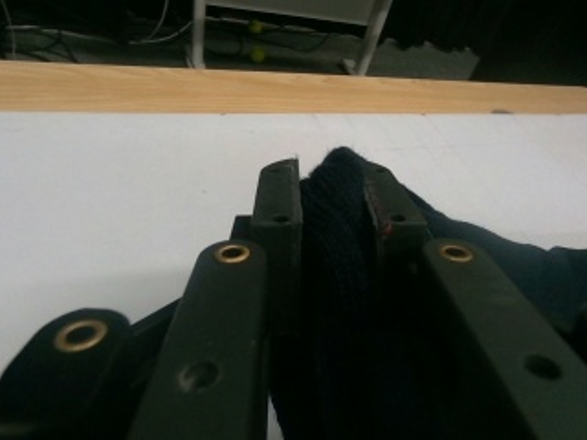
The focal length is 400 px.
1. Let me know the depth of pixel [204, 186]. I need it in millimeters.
About 259 millimeters.
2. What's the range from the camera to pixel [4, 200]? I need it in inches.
About 8.6 inches.
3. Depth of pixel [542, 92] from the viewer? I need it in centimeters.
About 54.4 centimeters.
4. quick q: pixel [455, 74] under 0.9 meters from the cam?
Nope.
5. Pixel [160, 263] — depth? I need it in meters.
About 0.215 meters.
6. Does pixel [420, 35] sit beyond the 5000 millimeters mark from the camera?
Nope.
